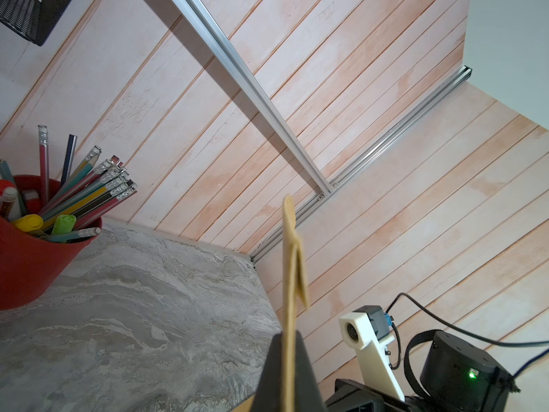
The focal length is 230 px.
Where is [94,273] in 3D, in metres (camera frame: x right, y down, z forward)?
(-0.286, 0.101, 0.383)

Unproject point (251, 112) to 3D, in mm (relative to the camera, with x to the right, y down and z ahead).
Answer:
(-49, -193, 517)

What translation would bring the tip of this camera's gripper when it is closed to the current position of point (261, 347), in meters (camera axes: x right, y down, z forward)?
(-0.035, 0.281, 0.484)

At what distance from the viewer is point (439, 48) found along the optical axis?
2.176ft

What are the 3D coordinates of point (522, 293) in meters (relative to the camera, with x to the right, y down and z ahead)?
(0.621, 0.203, 0.538)

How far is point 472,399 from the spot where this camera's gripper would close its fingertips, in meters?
0.262

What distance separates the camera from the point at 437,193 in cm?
68.7

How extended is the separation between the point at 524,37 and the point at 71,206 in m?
0.925

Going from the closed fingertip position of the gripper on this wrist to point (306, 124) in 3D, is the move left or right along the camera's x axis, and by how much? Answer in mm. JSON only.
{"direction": "right", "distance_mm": 82}

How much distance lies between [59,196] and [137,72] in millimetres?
212

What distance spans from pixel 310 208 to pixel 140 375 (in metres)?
0.645

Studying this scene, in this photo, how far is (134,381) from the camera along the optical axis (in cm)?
32.6

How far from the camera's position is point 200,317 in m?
0.492

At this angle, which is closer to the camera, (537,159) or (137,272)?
(137,272)

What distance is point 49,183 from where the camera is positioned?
29.3 cm

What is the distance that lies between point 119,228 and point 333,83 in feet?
1.851

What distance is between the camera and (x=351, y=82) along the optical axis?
593 millimetres

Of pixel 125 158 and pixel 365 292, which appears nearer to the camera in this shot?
pixel 125 158

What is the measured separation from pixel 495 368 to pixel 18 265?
1.632 ft

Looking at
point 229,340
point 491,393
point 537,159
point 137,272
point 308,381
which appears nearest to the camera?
point 308,381

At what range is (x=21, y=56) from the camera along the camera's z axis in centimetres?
30.6

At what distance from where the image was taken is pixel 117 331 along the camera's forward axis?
1.157ft

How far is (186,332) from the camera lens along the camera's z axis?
17.37 inches

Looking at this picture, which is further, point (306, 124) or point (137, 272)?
point (306, 124)

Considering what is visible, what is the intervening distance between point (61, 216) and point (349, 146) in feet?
2.360

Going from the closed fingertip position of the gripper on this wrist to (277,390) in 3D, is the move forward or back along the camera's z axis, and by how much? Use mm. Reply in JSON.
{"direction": "back", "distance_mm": 30}

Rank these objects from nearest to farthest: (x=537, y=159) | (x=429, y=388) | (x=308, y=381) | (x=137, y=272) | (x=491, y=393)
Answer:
(x=308, y=381)
(x=491, y=393)
(x=429, y=388)
(x=137, y=272)
(x=537, y=159)
